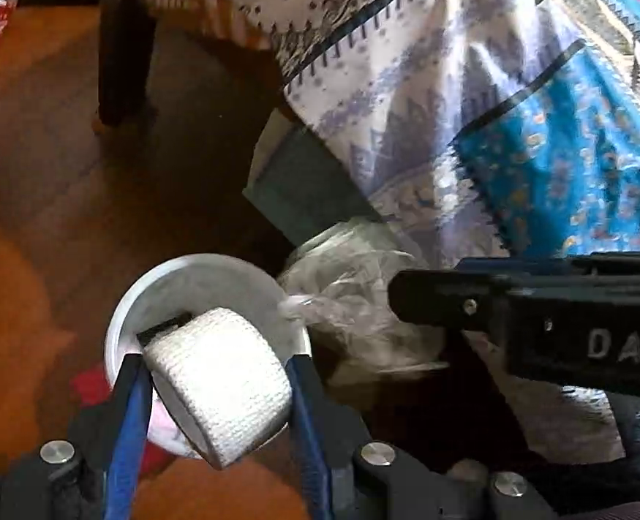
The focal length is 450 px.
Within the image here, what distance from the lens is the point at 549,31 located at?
27.1 cm

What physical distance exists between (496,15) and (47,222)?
1.836 feet

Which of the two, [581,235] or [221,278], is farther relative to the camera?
[221,278]

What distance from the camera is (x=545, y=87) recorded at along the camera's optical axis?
278 mm

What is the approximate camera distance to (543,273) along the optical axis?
15.7 centimetres

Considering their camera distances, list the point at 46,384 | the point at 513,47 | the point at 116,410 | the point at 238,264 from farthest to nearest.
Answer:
the point at 46,384, the point at 238,264, the point at 513,47, the point at 116,410

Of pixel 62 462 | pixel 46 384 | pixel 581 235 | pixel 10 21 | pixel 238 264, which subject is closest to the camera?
pixel 62 462

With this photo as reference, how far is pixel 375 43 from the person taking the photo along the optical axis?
0.817 ft

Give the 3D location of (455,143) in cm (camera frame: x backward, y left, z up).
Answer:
(-29.7, -9.7, 7.9)

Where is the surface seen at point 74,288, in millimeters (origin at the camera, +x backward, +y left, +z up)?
(-505, 307, -37)

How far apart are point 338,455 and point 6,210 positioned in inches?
23.47

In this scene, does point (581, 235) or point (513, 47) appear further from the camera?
point (581, 235)

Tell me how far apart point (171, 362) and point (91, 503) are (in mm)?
38

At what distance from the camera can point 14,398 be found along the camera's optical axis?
430 mm

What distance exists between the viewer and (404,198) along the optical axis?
1.051ft

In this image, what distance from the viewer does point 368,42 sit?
24.7 cm

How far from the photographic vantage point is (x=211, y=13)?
306 millimetres

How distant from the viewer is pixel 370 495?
2.94 inches

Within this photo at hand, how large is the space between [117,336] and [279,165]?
31.7cm

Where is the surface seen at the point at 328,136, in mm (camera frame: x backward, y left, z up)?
(-289, -8, 81)

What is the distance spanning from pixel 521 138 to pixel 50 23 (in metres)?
0.758

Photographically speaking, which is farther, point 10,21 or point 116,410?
point 10,21

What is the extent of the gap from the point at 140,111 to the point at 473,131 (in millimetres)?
521
